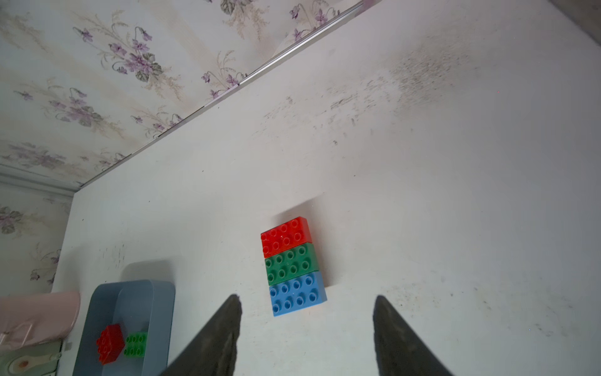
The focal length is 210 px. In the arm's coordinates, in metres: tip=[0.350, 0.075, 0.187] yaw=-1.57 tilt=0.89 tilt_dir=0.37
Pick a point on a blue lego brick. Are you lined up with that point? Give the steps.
Blue lego brick: at (299, 293)
Where the gripper would land if lowered vertically: (364, 283)
Gap right in the image ≈ -0.069 m
Gap up in the image ≈ -0.009 m
Image right, in the arm's axes = (cos(yaw), sin(yaw)) = (cos(-1.57), sin(-1.57)) = (0.001, -1.000)
Image up, in the arm's axes = (-sin(yaw), cos(yaw)) = (1.000, 0.001)
Move = gap right × image right + gap up × image up = -0.069 × (0.001, -1.000) + (-0.009) × (1.000, 0.001) = (-0.009, 0.069) m
Target = tip + move = (0.350, 0.075) + (-0.009, 0.069) = (0.341, 0.144) m
Length of the move = √((-0.009)² + 0.069²) = 0.070 m
Lined up (within 0.02 m)? 0.070 ≥ 0.02, so no
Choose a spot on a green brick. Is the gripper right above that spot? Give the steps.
Green brick: at (293, 263)
Where the gripper would land if lowered vertically: (364, 283)
Gap right in the image ≈ -0.078 m
Gap up in the image ≈ 0.022 m
Image right, in the arm's axes = (cos(yaw), sin(yaw)) = (cos(-1.57), sin(-1.57)) = (0.001, -1.000)
Image up, in the arm's axes = (-sin(yaw), cos(yaw)) = (1.000, 0.001)
Move = gap right × image right + gap up × image up = -0.078 × (0.001, -1.000) + 0.022 × (1.000, 0.001) = (0.022, 0.078) m
Target = tip + move = (0.350, 0.075) + (0.022, 0.078) = (0.372, 0.153) m
Length of the move = √(0.022² + 0.078²) = 0.081 m
Lined up (within 0.02 m)? 0.081 ≥ 0.02, so no
